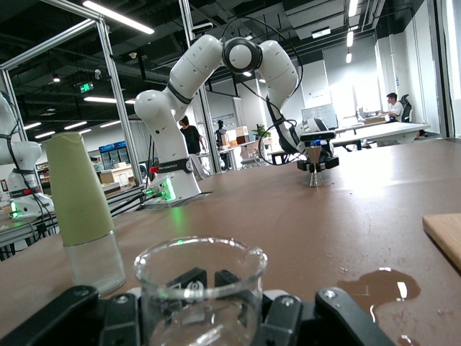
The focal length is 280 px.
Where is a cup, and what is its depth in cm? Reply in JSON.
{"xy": [202, 293], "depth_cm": 10.3}
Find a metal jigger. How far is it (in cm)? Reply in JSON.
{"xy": [312, 151], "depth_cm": 80.1}
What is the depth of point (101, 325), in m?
0.098
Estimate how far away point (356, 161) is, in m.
1.142
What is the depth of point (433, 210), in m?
0.469
